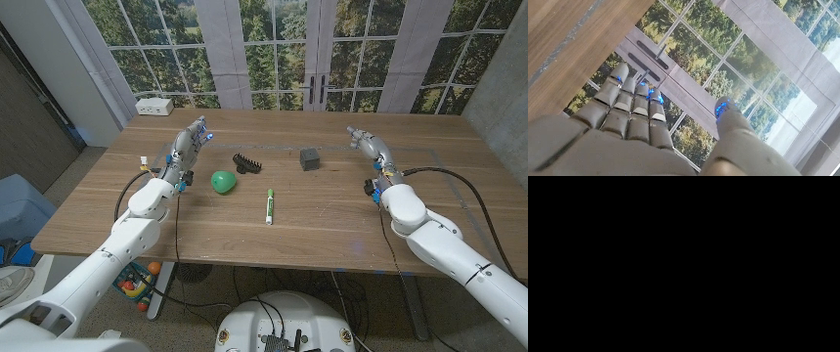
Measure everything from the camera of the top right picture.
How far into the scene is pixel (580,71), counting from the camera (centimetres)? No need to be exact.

39 centimetres.

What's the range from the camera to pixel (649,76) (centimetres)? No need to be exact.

54 centimetres.

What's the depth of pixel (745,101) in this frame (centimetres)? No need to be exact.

63 centimetres.

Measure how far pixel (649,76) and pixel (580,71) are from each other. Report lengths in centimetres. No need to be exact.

21 centimetres.

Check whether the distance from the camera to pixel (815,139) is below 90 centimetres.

Yes.

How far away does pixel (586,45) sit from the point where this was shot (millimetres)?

327 millimetres.

